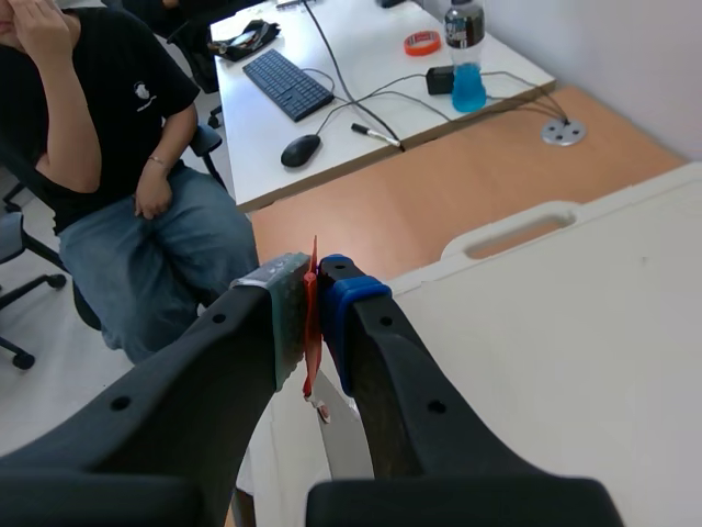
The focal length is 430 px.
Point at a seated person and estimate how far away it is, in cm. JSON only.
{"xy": [121, 177], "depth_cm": 108.5}
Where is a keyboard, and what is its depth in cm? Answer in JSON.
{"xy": [287, 82], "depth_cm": 109.7}
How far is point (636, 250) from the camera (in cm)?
34.5
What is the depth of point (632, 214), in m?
0.366
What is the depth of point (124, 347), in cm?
105.1
